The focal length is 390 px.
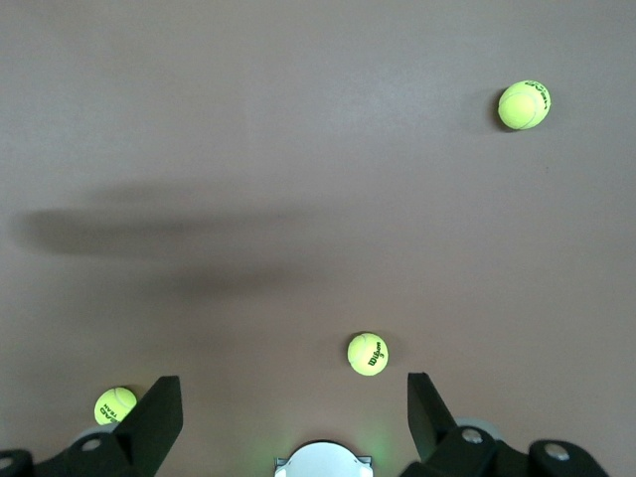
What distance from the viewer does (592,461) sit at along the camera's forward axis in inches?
3.63

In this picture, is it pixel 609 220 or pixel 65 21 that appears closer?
pixel 65 21

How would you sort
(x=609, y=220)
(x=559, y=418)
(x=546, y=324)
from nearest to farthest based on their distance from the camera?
(x=609, y=220)
(x=546, y=324)
(x=559, y=418)

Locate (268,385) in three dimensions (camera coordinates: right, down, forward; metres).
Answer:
(-0.095, 0.267, 0.707)

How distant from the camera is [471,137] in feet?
1.936

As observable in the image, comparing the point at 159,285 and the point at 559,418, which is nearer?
the point at 159,285

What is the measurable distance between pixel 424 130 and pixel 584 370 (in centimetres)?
51.9

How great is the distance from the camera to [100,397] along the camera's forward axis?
2.258 feet

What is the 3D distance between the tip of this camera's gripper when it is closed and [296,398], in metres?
0.599

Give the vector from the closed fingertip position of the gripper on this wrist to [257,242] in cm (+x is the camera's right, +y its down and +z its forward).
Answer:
(-9.3, -5.5, 47.6)

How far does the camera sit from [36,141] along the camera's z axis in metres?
0.605

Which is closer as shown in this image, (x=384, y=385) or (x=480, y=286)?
(x=480, y=286)

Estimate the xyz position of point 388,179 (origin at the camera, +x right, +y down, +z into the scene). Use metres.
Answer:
(0.107, -0.096, 0.609)

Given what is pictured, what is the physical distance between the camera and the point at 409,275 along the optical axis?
2.126ft

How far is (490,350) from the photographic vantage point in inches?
26.75

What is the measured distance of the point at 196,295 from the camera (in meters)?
0.666

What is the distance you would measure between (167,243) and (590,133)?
69.5 cm

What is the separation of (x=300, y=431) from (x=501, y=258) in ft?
1.594

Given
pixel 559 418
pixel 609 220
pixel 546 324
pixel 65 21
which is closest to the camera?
pixel 65 21

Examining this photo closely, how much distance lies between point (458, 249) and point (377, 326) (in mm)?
190

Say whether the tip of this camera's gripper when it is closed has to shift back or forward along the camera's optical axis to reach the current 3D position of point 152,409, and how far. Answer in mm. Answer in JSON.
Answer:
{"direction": "back", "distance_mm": 34}

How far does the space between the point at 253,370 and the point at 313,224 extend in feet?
0.965

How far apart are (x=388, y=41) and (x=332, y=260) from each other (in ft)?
1.134

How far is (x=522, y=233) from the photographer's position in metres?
0.625

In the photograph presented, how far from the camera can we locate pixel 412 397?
151 mm

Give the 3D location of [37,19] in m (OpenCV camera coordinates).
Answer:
(-0.416, -0.324, 0.561)

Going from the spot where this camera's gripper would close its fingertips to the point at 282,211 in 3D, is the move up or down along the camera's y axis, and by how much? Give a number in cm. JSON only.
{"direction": "up", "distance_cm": 10.7}
